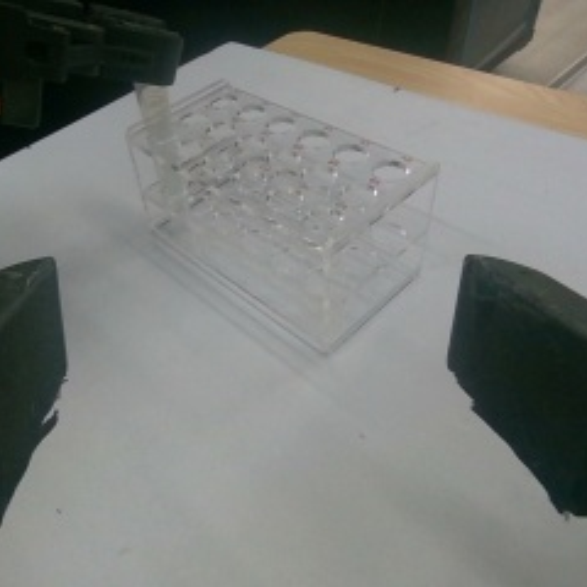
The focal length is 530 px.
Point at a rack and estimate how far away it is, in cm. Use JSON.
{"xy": [289, 221], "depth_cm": 24.0}
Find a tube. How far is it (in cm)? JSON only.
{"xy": [155, 116], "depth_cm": 28.4}
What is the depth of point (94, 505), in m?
0.231
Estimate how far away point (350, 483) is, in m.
0.224
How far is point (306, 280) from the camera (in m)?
0.266
